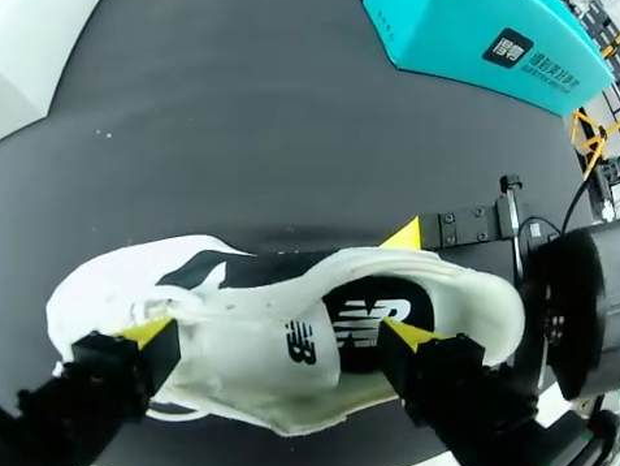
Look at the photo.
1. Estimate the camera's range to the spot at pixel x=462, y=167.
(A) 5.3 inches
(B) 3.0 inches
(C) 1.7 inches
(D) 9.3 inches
(D) 9.3 inches
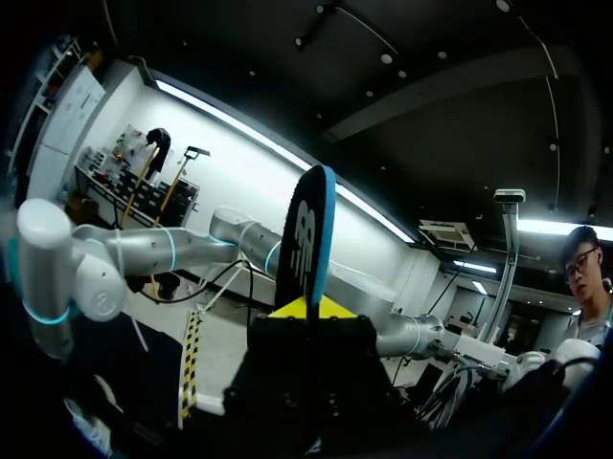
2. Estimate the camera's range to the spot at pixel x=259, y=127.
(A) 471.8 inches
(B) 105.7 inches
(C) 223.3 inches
(B) 105.7 inches
